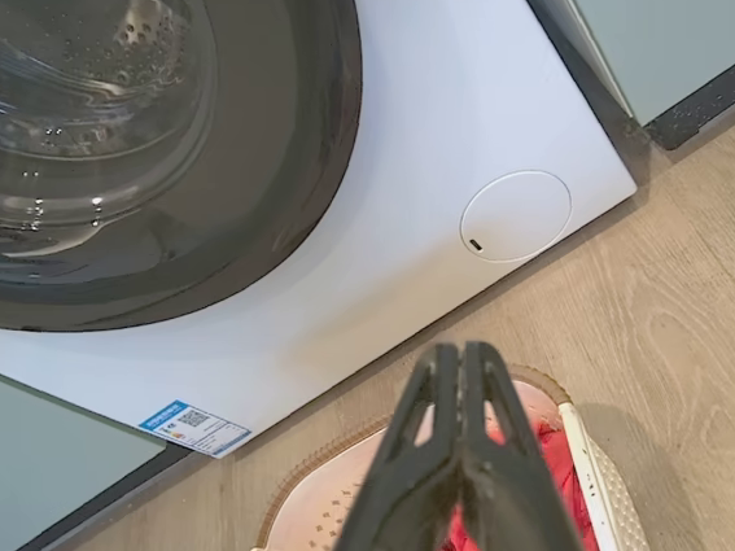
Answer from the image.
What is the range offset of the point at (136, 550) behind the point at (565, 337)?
12.0 inches

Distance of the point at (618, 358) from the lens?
22.2 inches

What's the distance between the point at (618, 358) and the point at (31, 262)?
20.2 inches

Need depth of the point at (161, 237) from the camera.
21.9 inches

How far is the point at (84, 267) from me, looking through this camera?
22.5 inches

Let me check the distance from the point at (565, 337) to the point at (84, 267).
17.1 inches

